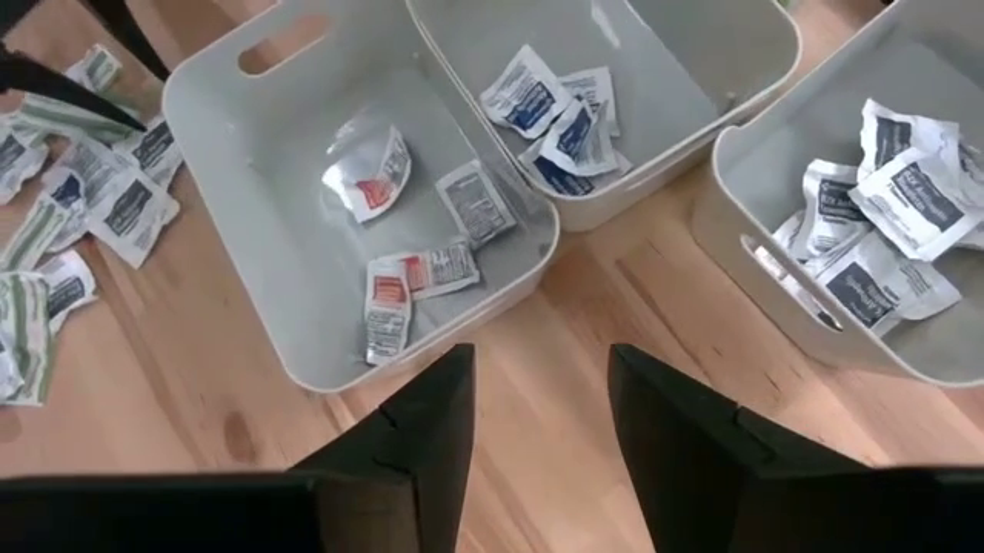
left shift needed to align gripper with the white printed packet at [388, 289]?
yes
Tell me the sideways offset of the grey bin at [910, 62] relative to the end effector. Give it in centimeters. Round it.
23 centimeters right
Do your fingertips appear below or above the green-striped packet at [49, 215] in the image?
below
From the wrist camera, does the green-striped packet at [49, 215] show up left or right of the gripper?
left
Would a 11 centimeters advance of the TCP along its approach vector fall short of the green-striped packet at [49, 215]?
yes
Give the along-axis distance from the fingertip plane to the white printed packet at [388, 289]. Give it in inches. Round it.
about 7 inches
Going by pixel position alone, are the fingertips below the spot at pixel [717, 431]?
no
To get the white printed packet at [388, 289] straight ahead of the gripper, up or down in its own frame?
down
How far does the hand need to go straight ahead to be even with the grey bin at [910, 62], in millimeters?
about 216 millimeters
